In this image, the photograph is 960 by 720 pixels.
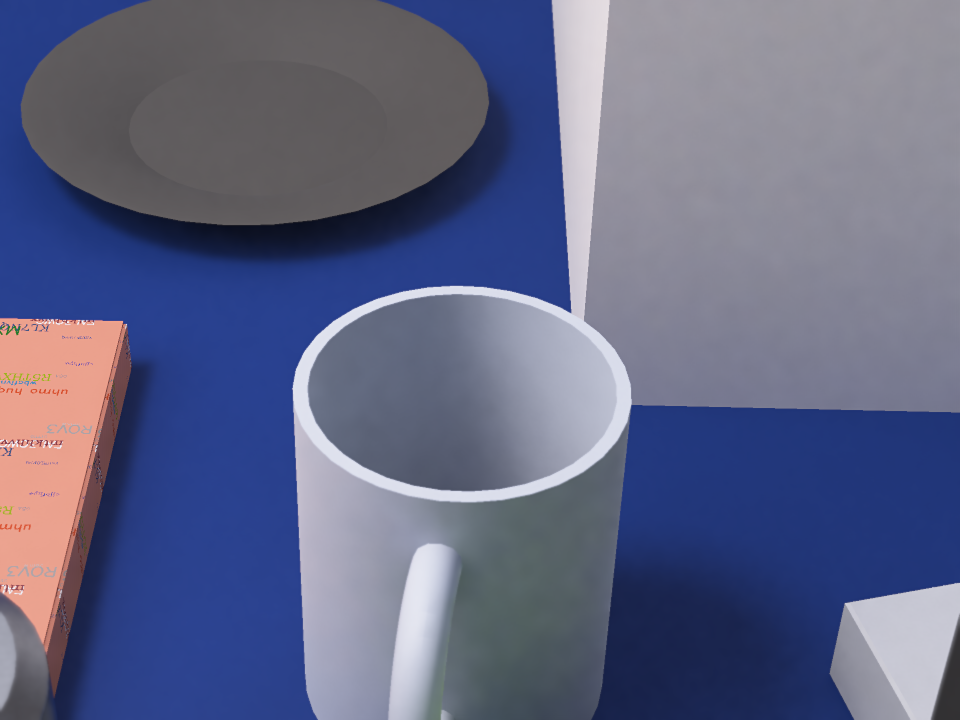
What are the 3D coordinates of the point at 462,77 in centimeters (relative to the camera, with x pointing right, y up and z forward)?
(-0.6, 9.5, 62.9)

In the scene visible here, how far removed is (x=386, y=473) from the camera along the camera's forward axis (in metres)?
0.439

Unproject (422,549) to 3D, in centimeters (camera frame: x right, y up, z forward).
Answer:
(-1.1, -3.7, 36.7)

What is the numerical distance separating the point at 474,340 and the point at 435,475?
0.137ft

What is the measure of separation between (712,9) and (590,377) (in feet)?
0.327

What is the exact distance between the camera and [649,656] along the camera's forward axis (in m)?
0.446

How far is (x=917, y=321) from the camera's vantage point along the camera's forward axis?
1.645 ft

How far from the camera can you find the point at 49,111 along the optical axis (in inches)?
23.84

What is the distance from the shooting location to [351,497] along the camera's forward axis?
0.369 meters

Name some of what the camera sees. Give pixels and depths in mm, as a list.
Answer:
- plate (254, 108): 630 mm

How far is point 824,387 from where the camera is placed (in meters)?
0.516

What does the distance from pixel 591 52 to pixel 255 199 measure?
132 mm

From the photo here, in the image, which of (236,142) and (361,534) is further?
(236,142)

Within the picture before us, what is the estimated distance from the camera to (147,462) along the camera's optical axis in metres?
0.495

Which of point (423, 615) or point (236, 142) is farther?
point (236, 142)

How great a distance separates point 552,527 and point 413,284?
0.659 ft

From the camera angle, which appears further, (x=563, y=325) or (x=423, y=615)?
(x=563, y=325)

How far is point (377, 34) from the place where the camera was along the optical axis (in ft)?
2.150
